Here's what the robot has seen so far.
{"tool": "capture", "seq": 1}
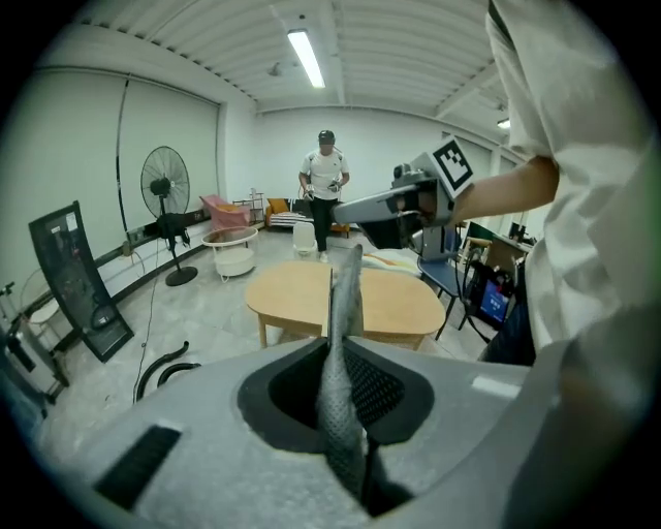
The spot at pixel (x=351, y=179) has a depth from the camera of 3.151 m.
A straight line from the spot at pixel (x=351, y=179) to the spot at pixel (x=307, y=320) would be 3.301 m long.
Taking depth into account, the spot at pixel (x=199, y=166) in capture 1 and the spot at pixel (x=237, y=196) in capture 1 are 0.939 m apart.
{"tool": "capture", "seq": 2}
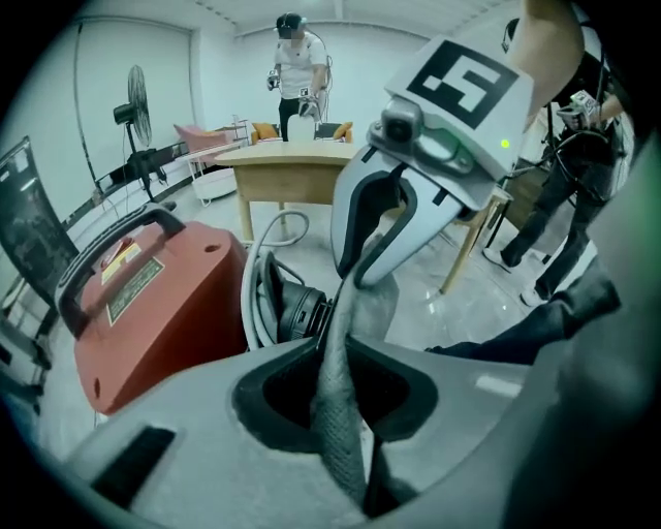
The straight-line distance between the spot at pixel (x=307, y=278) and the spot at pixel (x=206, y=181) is 1.283 m.
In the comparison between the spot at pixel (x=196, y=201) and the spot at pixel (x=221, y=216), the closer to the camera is the spot at pixel (x=221, y=216).
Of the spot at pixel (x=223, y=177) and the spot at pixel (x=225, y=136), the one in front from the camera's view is the spot at pixel (x=223, y=177).
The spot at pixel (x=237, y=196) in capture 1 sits 2.768 m from the camera.
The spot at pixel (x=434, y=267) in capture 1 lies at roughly 1.153 m from the camera.
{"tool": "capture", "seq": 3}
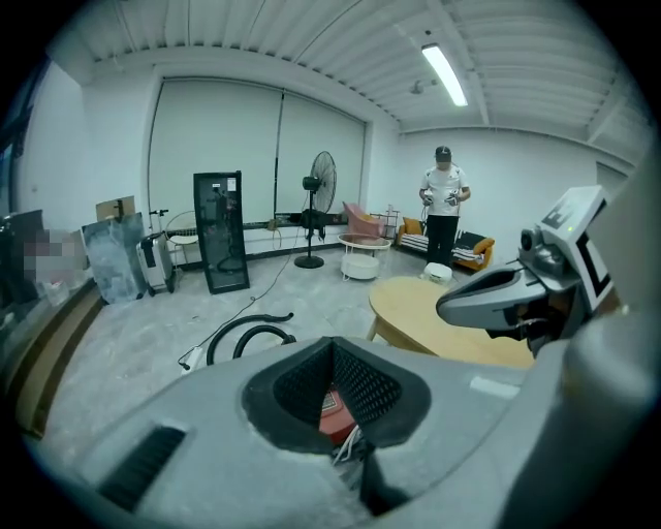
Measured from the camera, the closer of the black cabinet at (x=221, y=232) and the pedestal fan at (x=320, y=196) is the black cabinet.
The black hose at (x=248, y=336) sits 0.628 m from the camera.
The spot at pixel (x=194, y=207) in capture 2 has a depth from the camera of 1.114 m.
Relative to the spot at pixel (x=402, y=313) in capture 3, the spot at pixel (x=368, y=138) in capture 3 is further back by 2.100 m.
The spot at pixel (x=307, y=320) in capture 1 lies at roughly 0.579 m from the camera.
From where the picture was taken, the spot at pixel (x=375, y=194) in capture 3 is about 3.102 m away.
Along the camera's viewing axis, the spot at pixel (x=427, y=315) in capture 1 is 0.624 m out.
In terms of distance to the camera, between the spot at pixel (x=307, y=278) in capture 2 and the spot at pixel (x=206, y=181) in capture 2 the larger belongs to the spot at pixel (x=206, y=181) in capture 2.
